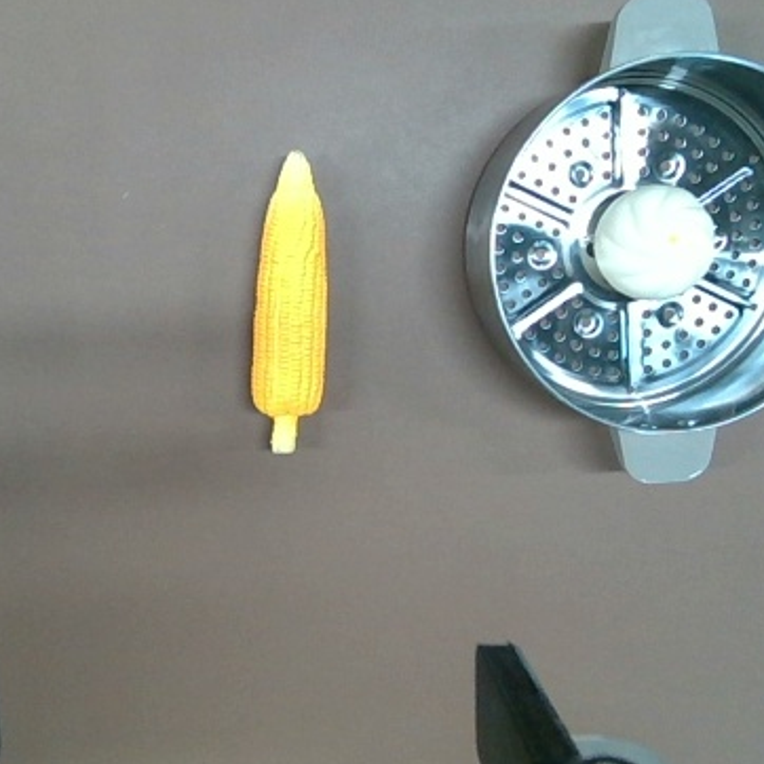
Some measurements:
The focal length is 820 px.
required vertical gripper shift to the corn, wrist frame (centimetres) ... 5.3 up
the corn horizontal side vs hand ... right
the corn along-axis offset from the gripper tips (centimetres) ... 39.1
